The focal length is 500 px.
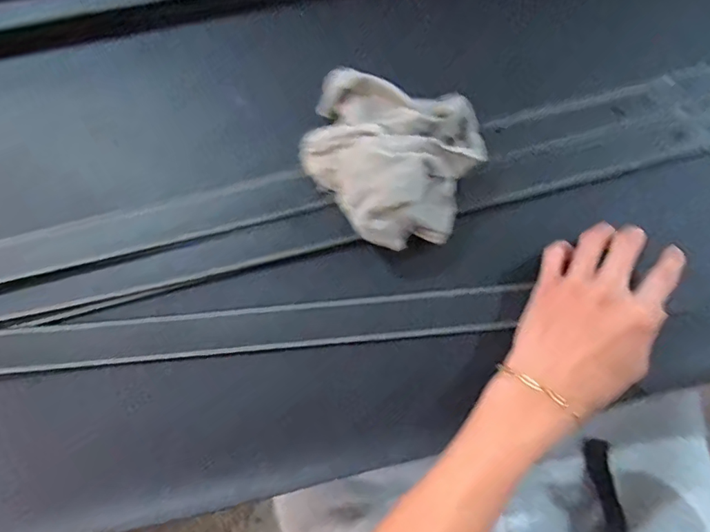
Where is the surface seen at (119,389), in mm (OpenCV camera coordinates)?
(-182, 96, 384)

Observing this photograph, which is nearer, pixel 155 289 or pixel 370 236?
pixel 370 236

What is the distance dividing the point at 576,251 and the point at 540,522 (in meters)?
0.250

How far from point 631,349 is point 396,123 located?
21.9cm

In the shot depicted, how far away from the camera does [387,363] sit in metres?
0.381

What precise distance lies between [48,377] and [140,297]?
89 mm

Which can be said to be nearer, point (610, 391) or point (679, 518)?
point (610, 391)

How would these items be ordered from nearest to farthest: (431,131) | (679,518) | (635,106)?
(431,131) < (635,106) < (679,518)

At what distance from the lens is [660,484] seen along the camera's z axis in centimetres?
47.3

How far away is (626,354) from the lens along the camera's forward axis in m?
0.321

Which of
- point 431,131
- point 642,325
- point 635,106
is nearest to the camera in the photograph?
point 642,325

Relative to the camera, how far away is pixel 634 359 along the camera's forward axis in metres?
0.324

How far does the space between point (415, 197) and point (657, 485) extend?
0.374 m

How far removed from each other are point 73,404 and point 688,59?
736 mm

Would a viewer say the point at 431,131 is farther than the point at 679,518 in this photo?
No

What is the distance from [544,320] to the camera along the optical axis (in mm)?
330

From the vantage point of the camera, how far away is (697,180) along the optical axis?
42.5 cm

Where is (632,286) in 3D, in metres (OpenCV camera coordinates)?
(0.191, 0.014, 0.341)

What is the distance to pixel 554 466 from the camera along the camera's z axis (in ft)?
1.563

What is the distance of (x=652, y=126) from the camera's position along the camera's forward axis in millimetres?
405

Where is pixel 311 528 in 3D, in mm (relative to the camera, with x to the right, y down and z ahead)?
(-37, 222, 419)

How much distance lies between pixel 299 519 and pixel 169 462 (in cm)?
12.2

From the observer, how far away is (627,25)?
2.092ft
